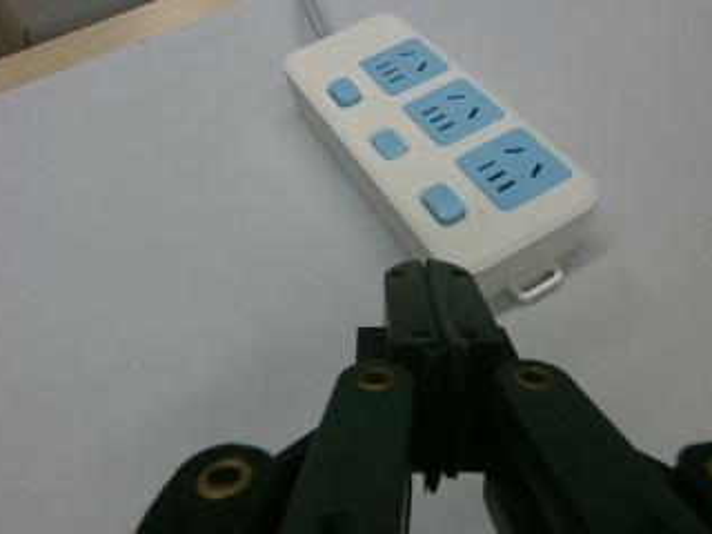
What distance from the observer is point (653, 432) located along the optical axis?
0.159m

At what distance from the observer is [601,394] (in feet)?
0.552

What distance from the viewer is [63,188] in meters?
0.275

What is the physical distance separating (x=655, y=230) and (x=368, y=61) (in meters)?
0.157

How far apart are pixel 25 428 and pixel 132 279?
0.072m

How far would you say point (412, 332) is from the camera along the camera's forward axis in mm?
83

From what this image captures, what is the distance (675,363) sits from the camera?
0.169 meters

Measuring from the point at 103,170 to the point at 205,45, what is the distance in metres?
0.116

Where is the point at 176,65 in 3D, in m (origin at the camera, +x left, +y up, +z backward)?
(0.117, 0.132, -0.323)

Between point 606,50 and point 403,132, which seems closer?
point 403,132

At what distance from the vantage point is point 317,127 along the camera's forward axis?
0.827ft

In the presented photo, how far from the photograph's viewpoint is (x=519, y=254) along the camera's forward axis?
17.3 centimetres

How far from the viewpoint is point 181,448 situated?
0.184 m

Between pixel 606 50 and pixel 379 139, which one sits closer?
pixel 379 139

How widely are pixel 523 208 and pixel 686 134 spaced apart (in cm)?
11.6

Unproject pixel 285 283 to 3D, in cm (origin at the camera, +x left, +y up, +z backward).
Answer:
(3.1, -0.7, -21.6)

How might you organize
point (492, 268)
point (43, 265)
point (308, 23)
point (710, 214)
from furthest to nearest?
point (308, 23) > point (43, 265) > point (710, 214) > point (492, 268)

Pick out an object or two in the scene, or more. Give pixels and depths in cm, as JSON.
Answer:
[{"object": "strip", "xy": [446, 143], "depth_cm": 20.3}]
